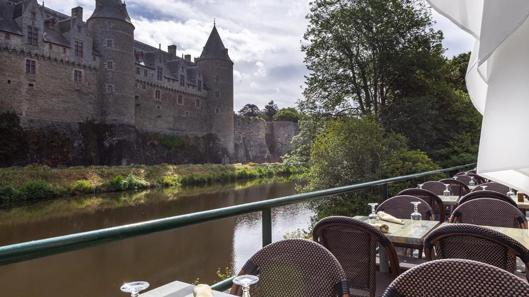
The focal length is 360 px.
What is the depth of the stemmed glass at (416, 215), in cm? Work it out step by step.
Edge pixels: (416, 201), (416, 225)
True size ≈ 18.9 cm
Size in the image = 225 - 201 = 24 px
Depth = focal length × true size / size in the image = 360 × 18.9 / 24 = 283.5 cm
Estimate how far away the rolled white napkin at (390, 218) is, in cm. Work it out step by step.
Edge pixels: (377, 212), (404, 224)
True size ≈ 22.2 cm
Size in the image = √((404 - 377)² + (224 - 212)²) = 30 px
Depth = focal length × true size / size in the image = 360 × 22.2 / 30 = 266.4 cm
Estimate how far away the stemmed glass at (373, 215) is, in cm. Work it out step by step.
Edge pixels: (372, 202), (374, 223)
True size ≈ 15.6 cm
Size in the image = √((374 - 372)² + (223 - 202)²) = 21 px
Depth = focal length × true size / size in the image = 360 × 15.6 / 21 = 267.4 cm
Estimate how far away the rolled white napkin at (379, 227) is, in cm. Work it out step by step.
Edge pixels: (370, 224), (388, 231)
True size ≈ 13.4 cm
Size in the image = √((388 - 370)² + (231 - 224)²) = 19 px
Depth = focal length × true size / size in the image = 360 × 13.4 / 19 = 253.9 cm
